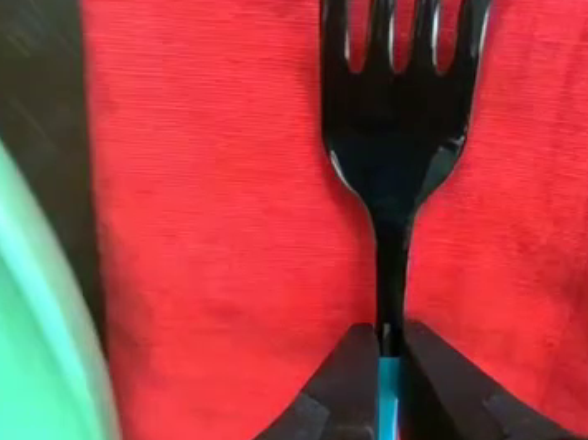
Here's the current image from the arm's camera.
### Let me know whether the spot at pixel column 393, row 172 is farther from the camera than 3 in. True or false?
true

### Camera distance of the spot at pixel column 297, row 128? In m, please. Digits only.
0.099

